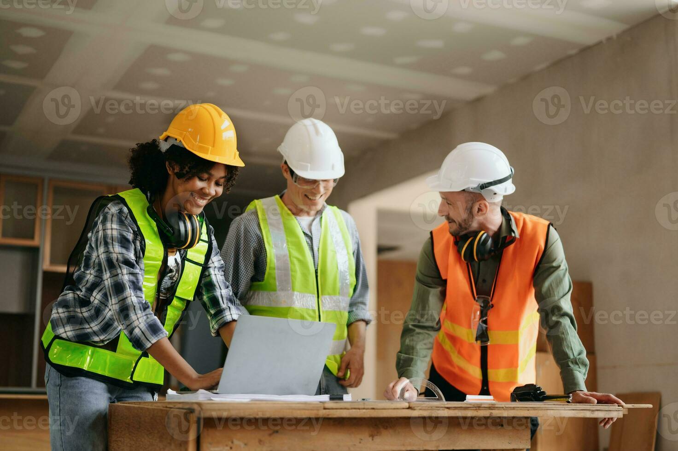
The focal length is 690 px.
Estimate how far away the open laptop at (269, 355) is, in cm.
169.8
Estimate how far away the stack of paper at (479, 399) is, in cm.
194.1
